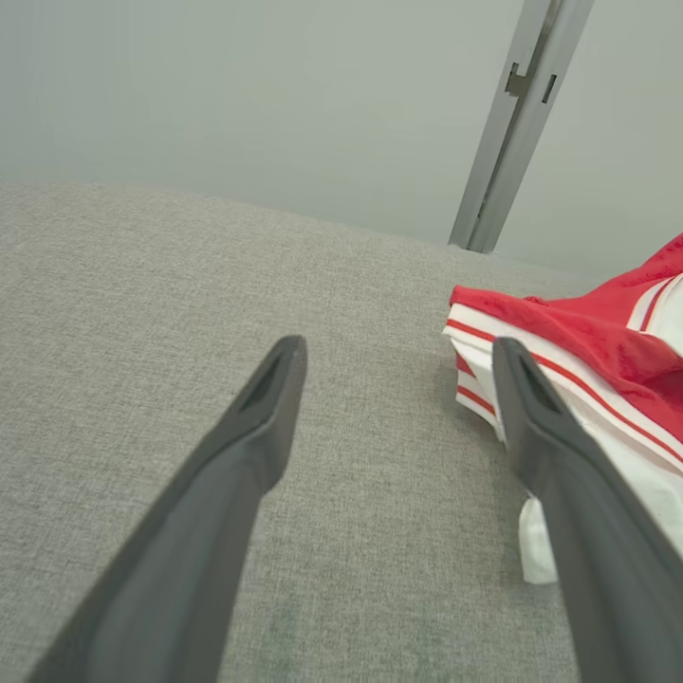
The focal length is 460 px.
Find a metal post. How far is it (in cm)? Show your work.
Position in the image: (517, 122)
Endpoints: (490, 109), (542, 130)
Apparent size = sqrt((542 - 490)**2 + (130 - 109)**2) = 56 px
Real size ~ 7.8 cm
Distance = focal length * real size / apparent size = 460 * 7.8 / 56 = 64.1 cm
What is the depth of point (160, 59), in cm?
57.5
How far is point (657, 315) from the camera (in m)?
0.278
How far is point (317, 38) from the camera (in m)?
0.564
